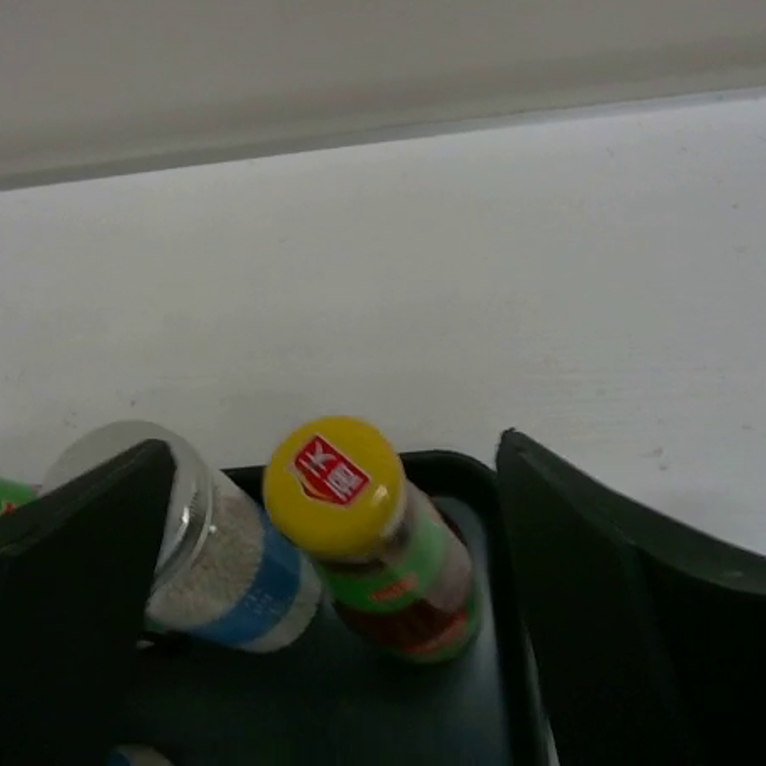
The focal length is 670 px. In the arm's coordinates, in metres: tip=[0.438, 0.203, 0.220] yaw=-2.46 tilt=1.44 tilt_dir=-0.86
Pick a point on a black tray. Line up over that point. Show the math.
Black tray: pixel (324, 699)
Spot straight below the gripper: (338, 461)
Offset right in the picture ≈ -0.055 m
Offset up in the picture ≈ -0.030 m
Picture right, in the arm's axes = (cos(yaw), sin(yaw)) = (cos(-2.46), sin(-2.46)) = (-0.777, -0.630)
Picture up, in the arm's axes = (-sin(yaw), cos(yaw)) = (0.630, -0.777)
Move = offset right × picture right + offset up × picture up = -0.055 × (-0.777, -0.630) + (-0.030) × (0.630, -0.777) = (0.024, 0.058) m
New position = tip + move = (0.438, 0.203) + (0.024, 0.058) = (0.462, 0.261) m
Distance to move = √(0.024² + 0.058²) = 0.063 m
Already lined up (within 0.02 m)? 0.063 ≥ 0.02, so no
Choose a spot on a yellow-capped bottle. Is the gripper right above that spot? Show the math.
Yellow-capped bottle: pixel (395, 567)
Spot straight below the gripper: (338, 461)
Offset right in the picture ≈ 0.007 m
Offset up in the picture ≈ -0.016 m
Picture right, in the arm's axes = (cos(yaw), sin(yaw)) = (cos(-2.46), sin(-2.46)) = (-0.777, -0.630)
Picture up, in the arm's axes = (-sin(yaw), cos(yaw)) = (0.630, -0.777)
Move = offset right × picture right + offset up × picture up = 0.007 × (-0.777, -0.630) + (-0.016) × (0.630, -0.777) = (-0.016, 0.008) m
New position = tip + move = (0.438, 0.203) + (-0.016, 0.008) = (0.422, 0.211) m
Distance to move = √((-0.016)² + 0.008²) = 0.018 m
Lined up (within 0.02 m)? 0.018 < 0.02, so yes
